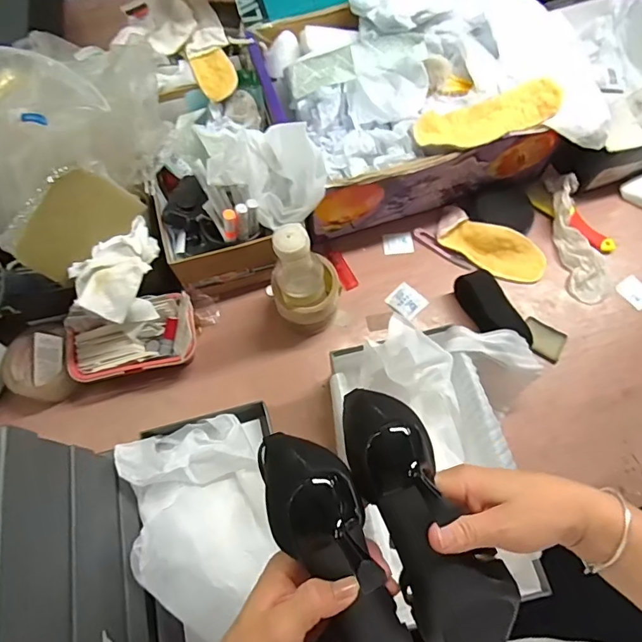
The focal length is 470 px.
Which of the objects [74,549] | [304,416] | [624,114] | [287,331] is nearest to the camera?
[74,549]

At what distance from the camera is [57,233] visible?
0.582 metres

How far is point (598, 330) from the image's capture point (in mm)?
657

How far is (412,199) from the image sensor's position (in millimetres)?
682

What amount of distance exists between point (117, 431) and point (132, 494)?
0.427 ft

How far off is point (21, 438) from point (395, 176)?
488 millimetres

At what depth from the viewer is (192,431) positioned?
1.884 feet

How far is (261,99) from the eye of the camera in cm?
68.4

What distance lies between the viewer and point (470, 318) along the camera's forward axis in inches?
26.31

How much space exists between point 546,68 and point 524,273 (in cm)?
27.8

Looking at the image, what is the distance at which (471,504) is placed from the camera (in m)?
0.321

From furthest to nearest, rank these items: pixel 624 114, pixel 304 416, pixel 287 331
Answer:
pixel 624 114 > pixel 287 331 > pixel 304 416

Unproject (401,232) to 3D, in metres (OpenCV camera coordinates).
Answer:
(0.125, -0.139, 0.727)

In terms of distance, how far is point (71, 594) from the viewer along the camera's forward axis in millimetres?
384

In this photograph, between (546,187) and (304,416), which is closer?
(304,416)

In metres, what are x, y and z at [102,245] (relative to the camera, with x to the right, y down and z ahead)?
(-0.266, -0.092, 0.570)

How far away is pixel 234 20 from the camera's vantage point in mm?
684

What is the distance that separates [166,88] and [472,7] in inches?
18.11

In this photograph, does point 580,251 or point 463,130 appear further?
point 580,251

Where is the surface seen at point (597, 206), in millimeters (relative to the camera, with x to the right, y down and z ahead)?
(432, -179, 731)

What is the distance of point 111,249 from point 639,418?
703 mm

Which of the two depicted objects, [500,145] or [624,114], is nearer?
[500,145]

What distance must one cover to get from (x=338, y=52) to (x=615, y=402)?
23.94 inches
